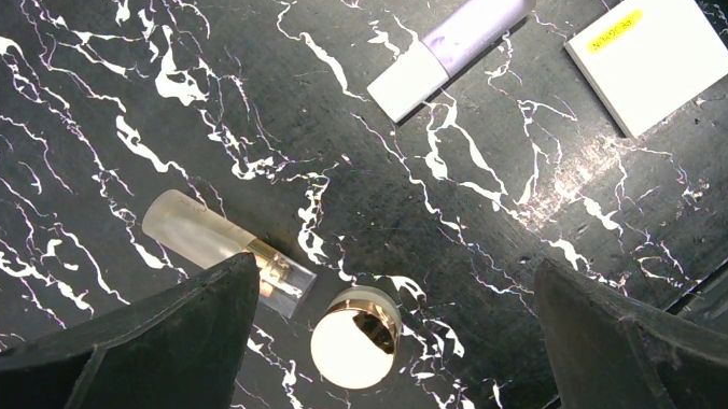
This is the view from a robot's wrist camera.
### If the perfume bottle near 193,230 is handed over to where the frosted lilac tube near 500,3 sits, which way does it travel in the image, left or right?
right

### If an outpainting tool extended the scene outward past the perfume bottle near 193,230, away from the frosted lilac tube, which border would grow, right or left?
left

